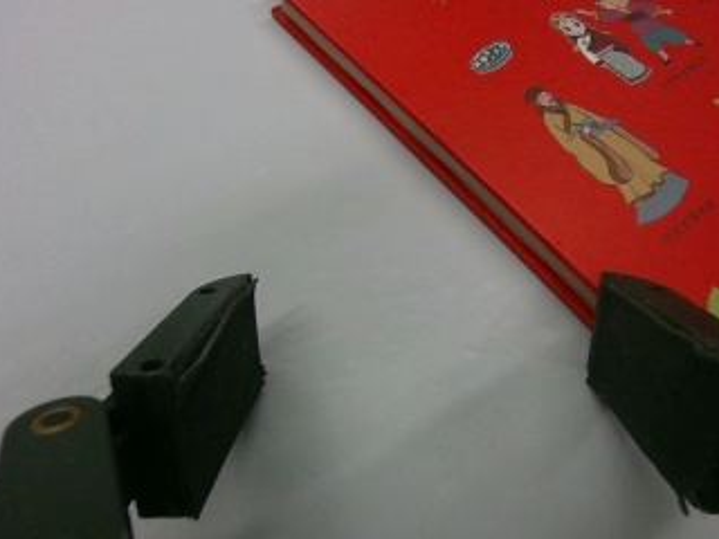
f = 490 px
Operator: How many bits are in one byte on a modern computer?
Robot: Eight bits
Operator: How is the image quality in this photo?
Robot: The picture is somewhat soft and grainy, with fairly dim, uneven lighting.
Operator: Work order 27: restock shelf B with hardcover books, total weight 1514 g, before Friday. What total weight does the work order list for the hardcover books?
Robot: 1514 g
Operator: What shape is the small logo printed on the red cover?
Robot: The small logo is an oval.
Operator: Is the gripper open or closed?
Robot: It is open
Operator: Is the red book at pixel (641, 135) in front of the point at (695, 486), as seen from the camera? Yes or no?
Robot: no
